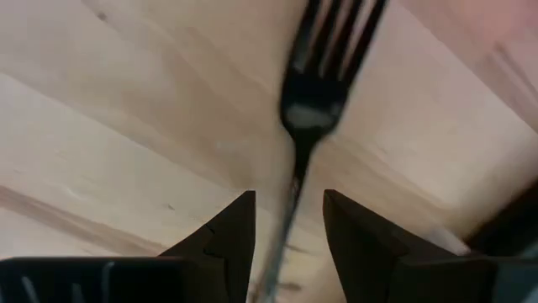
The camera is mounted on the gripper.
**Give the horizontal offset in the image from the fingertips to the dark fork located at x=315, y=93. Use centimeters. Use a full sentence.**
Measured sideways from the fingers, the position of the dark fork located at x=315, y=93 is 0.6 cm to the right.

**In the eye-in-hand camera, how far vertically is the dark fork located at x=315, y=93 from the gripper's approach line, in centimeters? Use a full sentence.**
The up/down move of the end effector in its own frame that lines it up with the dark fork located at x=315, y=93 is 4.2 cm up.

